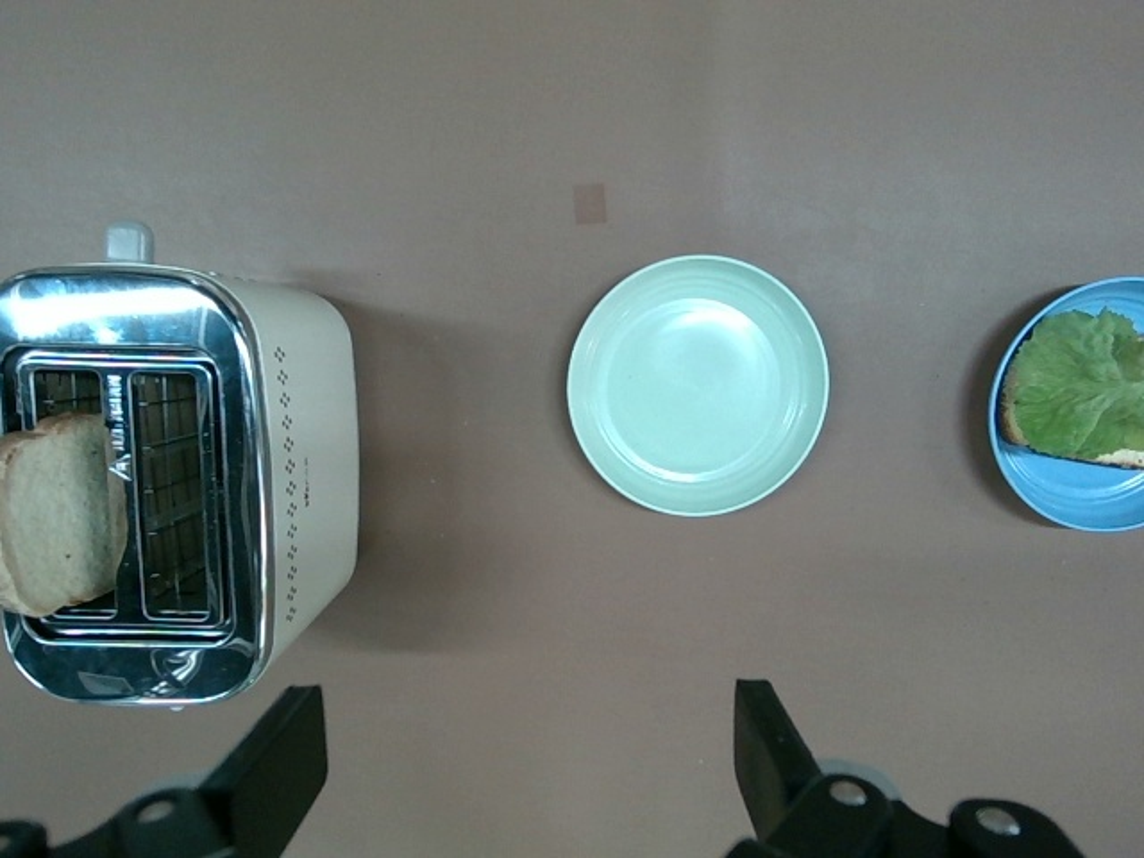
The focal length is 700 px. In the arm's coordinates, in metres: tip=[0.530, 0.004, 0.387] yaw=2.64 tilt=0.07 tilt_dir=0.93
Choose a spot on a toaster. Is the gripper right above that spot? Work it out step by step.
Toaster: at (217, 376)
Where the gripper would land: (569, 438)
Offset right in the image ≈ -0.184 m
Offset up in the image ≈ 0.065 m
Image right, in the arm's axes = (cos(yaw), sin(yaw)) = (cos(2.64), sin(2.64)) = (-0.877, 0.481)
Image up, in the arm's axes = (-sin(yaw), cos(yaw)) = (-0.481, -0.877)
Move = offset right * image right + offset up * image up = -0.184 * (-0.877, 0.481) + 0.065 * (-0.481, -0.877) = (0.130, -0.146) m
Goal = tip + move = (0.530, 0.004) + (0.130, -0.146) = (0.660, -0.142) m
Length of the move = sqrt(0.130^2 + (-0.146)^2) = 0.195 m
Lined up (within 0.02 m)? 0.195 >= 0.02, so no
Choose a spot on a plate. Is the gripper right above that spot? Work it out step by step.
Plate: at (698, 370)
Where the gripper would land: (569, 438)
Offset right in the image ≈ 0.101 m
Offset up in the image ≈ 0.052 m
Image right, in the arm's axes = (cos(yaw), sin(yaw)) = (cos(2.64), sin(2.64)) = (-0.877, 0.481)
Image up, in the arm's axes = (-sin(yaw), cos(yaw)) = (-0.481, -0.877)
Move = offset right * image right + offset up * image up = 0.101 * (-0.877, 0.481) + 0.052 * (-0.481, -0.877) = (-0.114, 0.003) m
Goal = tip + move = (0.530, 0.004) + (-0.114, 0.003) = (0.416, 0.007) m
Length of the move = sqrt((-0.114)^2 + 0.003^2) = 0.114 m
Lined up (within 0.02 m)? 0.114 >= 0.02, so no
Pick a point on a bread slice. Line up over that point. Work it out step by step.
Bread slice: at (61, 499)
Where the gripper would land: (569, 438)
Offset right in the image ≈ -0.265 m
Offset up in the image ≈ 0.002 m
Image right, in the arm's axes = (cos(yaw), sin(yaw)) = (cos(2.64), sin(2.64)) = (-0.877, 0.481)
Image up, in the arm's axes = (-sin(yaw), cos(yaw)) = (-0.481, -0.877)
Move = offset right * image right + offset up * image up = -0.265 * (-0.877, 0.481) + 0.002 * (-0.481, -0.877) = (0.231, -0.129) m
Goal = tip + move = (0.530, 0.004) + (0.231, -0.129) = (0.761, -0.125) m
Length of the move = sqrt(0.231^2 + (-0.129)^2) = 0.265 m
Already lined up (within 0.02 m)? 0.265 >= 0.02, so no
